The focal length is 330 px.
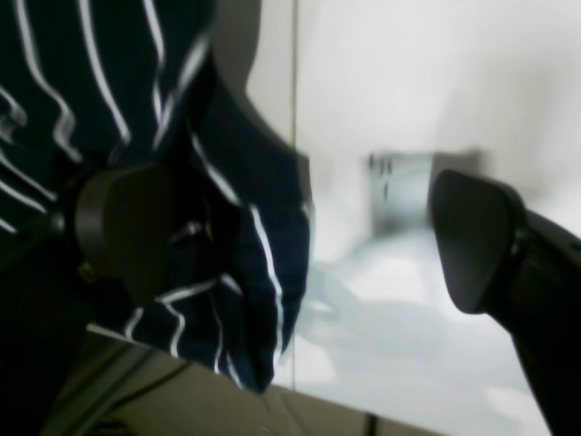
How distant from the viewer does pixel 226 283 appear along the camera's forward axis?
151mm

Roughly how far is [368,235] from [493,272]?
66 mm

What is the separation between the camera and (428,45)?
0.339 ft

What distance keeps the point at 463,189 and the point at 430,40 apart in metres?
0.054

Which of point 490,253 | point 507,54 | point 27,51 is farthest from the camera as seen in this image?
point 27,51

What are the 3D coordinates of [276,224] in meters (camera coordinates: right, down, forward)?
(-0.005, 0.002, 0.128)

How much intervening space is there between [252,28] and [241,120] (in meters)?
0.034

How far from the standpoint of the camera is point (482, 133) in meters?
0.106

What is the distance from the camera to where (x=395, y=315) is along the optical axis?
0.457 ft

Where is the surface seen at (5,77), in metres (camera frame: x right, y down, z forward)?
(-0.121, -0.060, 0.143)

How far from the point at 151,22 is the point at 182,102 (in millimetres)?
38

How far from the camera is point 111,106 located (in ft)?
0.372

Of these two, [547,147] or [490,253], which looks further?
[547,147]

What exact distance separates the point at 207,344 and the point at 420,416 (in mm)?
106

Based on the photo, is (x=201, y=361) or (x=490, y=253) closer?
(x=490, y=253)

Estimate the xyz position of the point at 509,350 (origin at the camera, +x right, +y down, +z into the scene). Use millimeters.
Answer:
(86, 52, 127)

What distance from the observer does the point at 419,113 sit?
0.363 ft

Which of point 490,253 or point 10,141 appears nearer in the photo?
point 490,253

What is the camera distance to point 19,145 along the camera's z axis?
0.418 ft

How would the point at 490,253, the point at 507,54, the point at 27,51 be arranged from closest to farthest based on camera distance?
the point at 490,253 → the point at 507,54 → the point at 27,51

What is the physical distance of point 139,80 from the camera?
107 millimetres

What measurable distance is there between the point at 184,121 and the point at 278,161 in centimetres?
3.5

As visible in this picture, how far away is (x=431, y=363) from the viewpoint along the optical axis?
14.1cm
